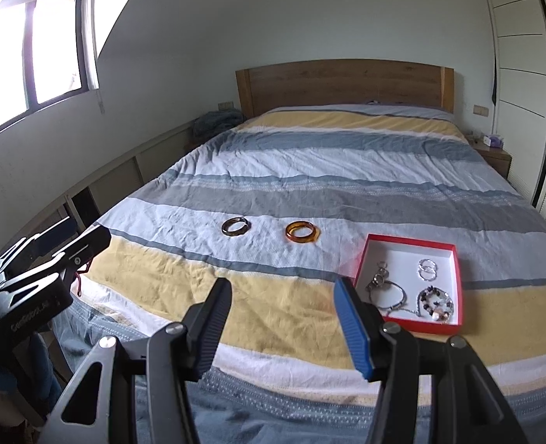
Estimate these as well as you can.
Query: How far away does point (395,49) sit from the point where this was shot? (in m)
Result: 1.321 m.
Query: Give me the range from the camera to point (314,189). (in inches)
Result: 29.4 in or so.
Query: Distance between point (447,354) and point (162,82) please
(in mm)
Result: 2162 mm
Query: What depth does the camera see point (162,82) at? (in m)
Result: 1.572 m or so.
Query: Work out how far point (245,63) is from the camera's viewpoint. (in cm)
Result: 177.3 cm.
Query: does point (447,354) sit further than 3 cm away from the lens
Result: Yes
